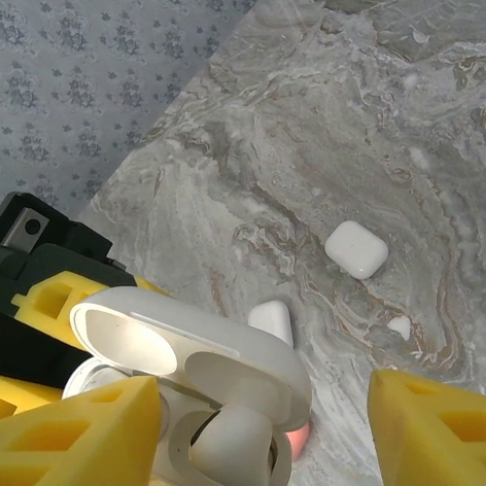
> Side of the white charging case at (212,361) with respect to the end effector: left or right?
Left.
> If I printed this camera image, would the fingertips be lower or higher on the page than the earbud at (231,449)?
Higher.
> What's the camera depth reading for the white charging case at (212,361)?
9.8 centimeters.
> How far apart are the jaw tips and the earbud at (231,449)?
1.7 centimeters.
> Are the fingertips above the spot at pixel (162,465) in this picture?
Yes.
